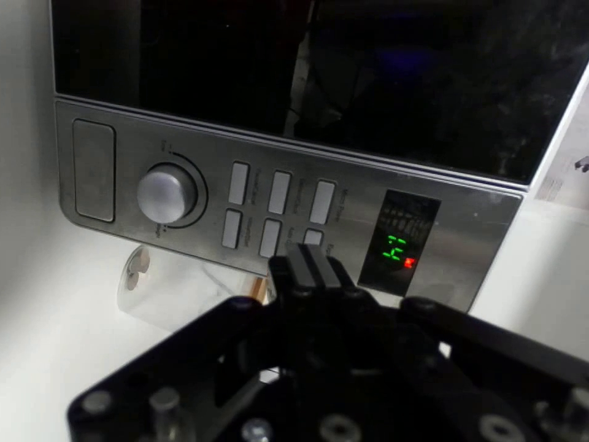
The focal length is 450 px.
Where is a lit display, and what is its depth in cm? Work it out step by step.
Location: (389, 245)
Edge pixels: (373, 234), (422, 250)
Size in the image = sqrt((422 - 373)^2 + (250 - 234)^2) = 52 px
Physical size ≈ 2.4 cm
Depth = focal length * physical size / size in the image = 450 * 2.4 / 52 = 20.8 cm
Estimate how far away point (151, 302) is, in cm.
51.1
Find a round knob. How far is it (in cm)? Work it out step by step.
Location: (165, 194)
Edge pixels: (149, 219), (183, 169)
Size in the image = sqrt((183 - 149)^2 + (219 - 169)^2) = 60 px
Physical size ≈ 3.3 cm
Depth = focal length * physical size / size in the image = 450 * 3.3 / 60 = 24.8 cm
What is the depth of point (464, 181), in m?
0.20
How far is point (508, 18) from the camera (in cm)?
16.8
